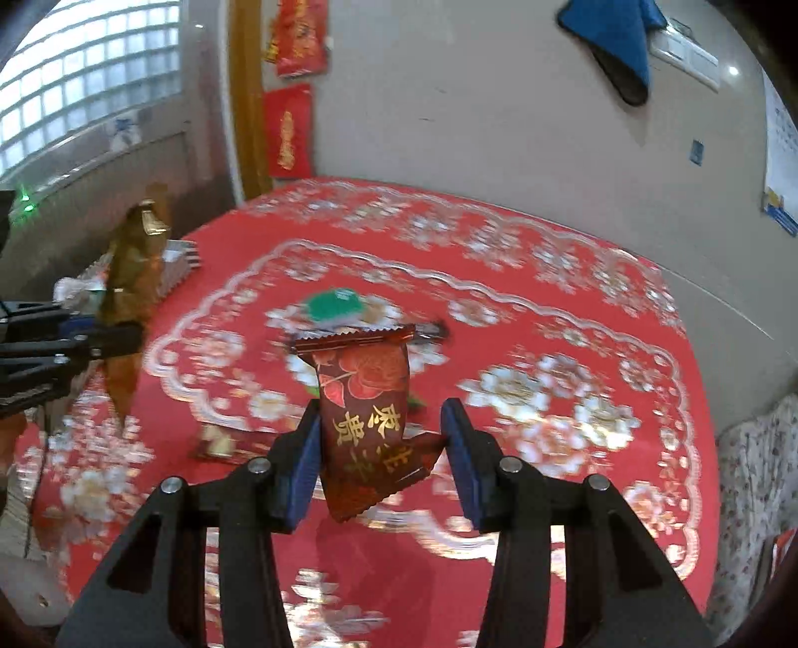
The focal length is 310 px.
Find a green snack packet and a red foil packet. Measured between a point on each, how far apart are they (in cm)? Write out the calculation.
Green snack packet: pixel (339, 307), depth ≈ 28.9 cm
Red foil packet: pixel (369, 460), depth ≈ 9.5 cm
Offset in the image plane ≈ 7.3 cm
Depth offset = 28.9 − 9.5 = 19.4 cm
Total distance = √(offset in the image plane² + depth offset²) = √(7.3² + 19.4²) = 20.7 cm
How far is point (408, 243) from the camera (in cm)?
41.8
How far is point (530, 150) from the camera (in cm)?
45.9
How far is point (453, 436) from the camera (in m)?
0.10
